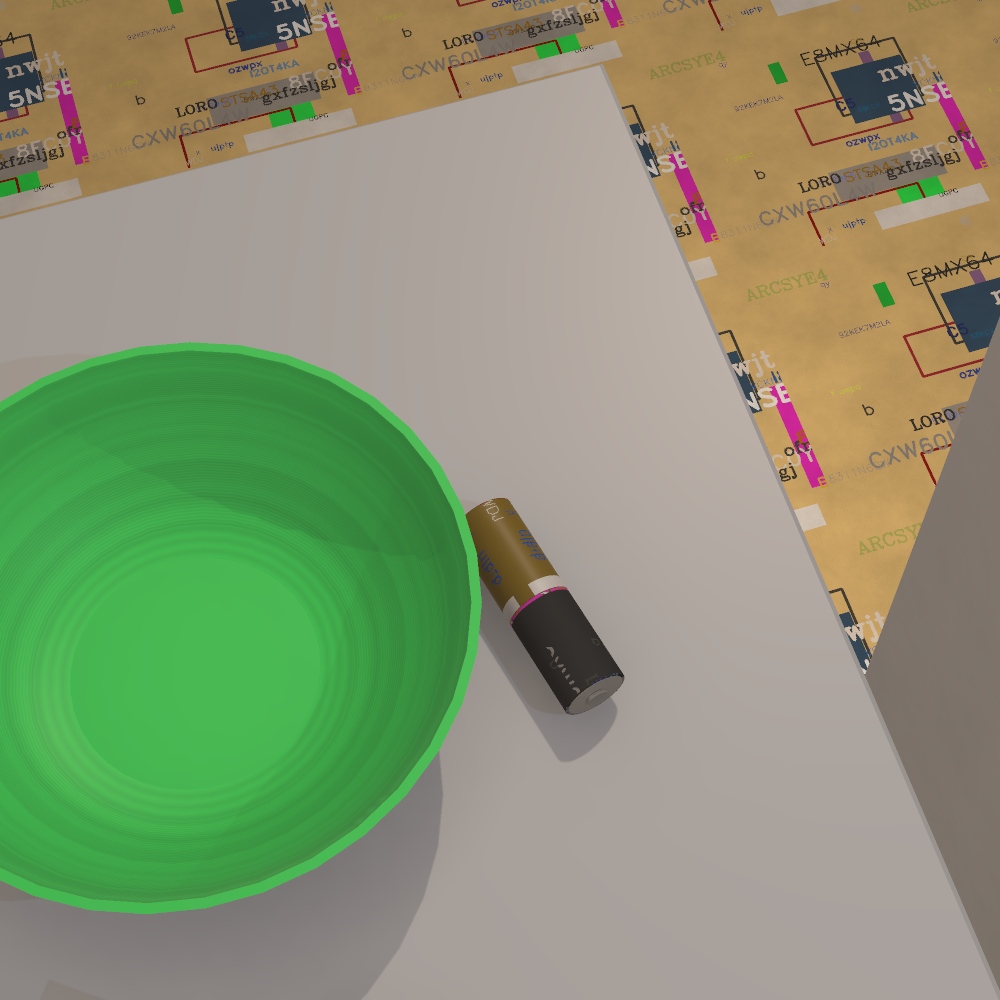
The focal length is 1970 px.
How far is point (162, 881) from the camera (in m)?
0.56
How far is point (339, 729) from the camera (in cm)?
59.9
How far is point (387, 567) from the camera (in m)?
0.61
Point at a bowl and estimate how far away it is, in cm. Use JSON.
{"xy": [216, 624], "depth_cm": 61.9}
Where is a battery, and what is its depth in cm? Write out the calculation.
Pixel: (541, 609)
Endpoints: (473, 508), (600, 702)
Size in pixels = sqrt((600 - 473)**2 + (702 - 508)**2) = 232 px
True size ~ 7.3 cm
Depth = focal length * true size / size in pixels = 1970 * 7.3 / 232 = 62.0 cm
